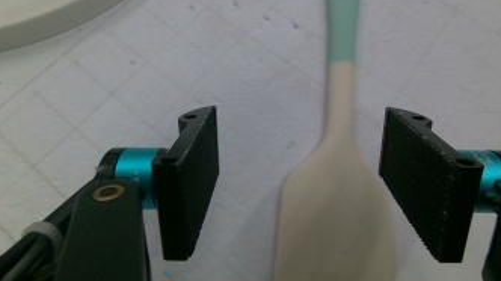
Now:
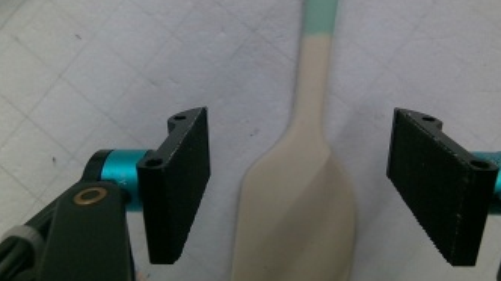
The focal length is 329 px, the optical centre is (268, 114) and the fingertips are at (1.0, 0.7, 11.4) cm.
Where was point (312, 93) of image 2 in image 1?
[341, 110]
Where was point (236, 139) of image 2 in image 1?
[274, 151]
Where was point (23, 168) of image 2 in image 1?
[63, 176]
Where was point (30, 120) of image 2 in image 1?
[78, 131]
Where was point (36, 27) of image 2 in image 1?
[96, 55]
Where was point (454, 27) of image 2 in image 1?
[451, 63]
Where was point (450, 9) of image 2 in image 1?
[445, 50]
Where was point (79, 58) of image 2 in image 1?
[131, 79]
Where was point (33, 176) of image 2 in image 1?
[73, 184]
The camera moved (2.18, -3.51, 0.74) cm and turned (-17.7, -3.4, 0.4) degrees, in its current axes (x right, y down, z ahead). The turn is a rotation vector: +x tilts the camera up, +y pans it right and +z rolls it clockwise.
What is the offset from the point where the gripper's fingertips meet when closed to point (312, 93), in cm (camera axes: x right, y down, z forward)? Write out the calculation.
In image 1: (341, 110)
Lens distortion: small
With the camera's turn undone = (341, 110) rotated by (17.7, 3.4, -0.4) degrees = (366, 3)
Shift in y = 3 - 93 = -90 px
Pixels from centre = 3 - 114 = -111 px
Depth = (focal length × move down - pixels from centre × move ahead) / shift = (329 × (-3.51) - (-111) × 0.74) / (-90) = (-1154.79 - (-82.14)) / (-90) = -1072.65 / (-90) = 11.9 cm
Right of the camera = (x - centre x) × depth / focal length = (312 - 268) × 11.9 / 329 = 1.6 cm
Down from the camera = (y - centre y) × depth / focal length = (93 - 114) × 11.9 / 329 = -0.8 cm
From the fingertips = (right, down, depth) - fingertips = (1.6, -0.8, 11.9) - (1.0, 0.7, 11.4) = (0.6, -1.5, 0.5) cm
Between the fingers? maybe
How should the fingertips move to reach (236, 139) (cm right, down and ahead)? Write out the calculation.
In image 1: (274, 151)
Lens distortion: small
With the camera's turn undone = (274, 151) rotated by (17.7, 3.4, -0.4) degrees = (294, 48)
Shift in y = 48 - 139 = -91 px
Pixels from centre = 48 - 114 = -66 px
Depth = (focal length × move down - pixels from centre × move ahead) / shift = (329 × (-3.51) - (-66) × 0.74) / (-91) = (-1154.79 - (-48.84)) / (-91) = -1105.95 / (-91) = 12.2 cm
Right of the camera = (x - centre x) × depth / focal length = (236 - 268) × 12.2 / 329 = -1.2 cm
Down from the camera = (y - centre y) × depth / focal length = (139 - 114) × 12.2 / 329 = 0.9 cm
From the fingertips = (right, down, depth) - fingertips = (-1.2, 0.9, 12.2) - (1.0, 0.7, 11.4) = (-2.2, 0.2, 0.8) cm
Between the fingers? maybe
